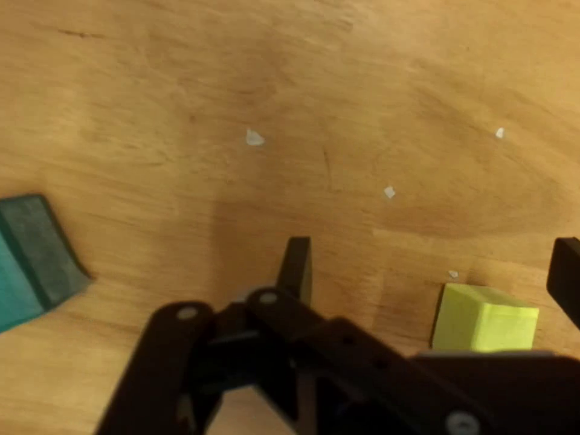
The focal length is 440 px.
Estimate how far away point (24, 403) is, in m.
0.185
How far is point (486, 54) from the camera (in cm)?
21.0
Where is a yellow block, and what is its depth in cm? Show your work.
Location: (486, 321)
Opposite edges: (437, 315), (535, 327)
Size in the image = √((535 − 437)² + (327 − 315)²) = 99 px
True size ≈ 4.4 cm
Depth = focal length × true size ÷ size in the image = 440 × 4.4 ÷ 99 = 19.6 cm
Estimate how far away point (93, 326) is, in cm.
18.7
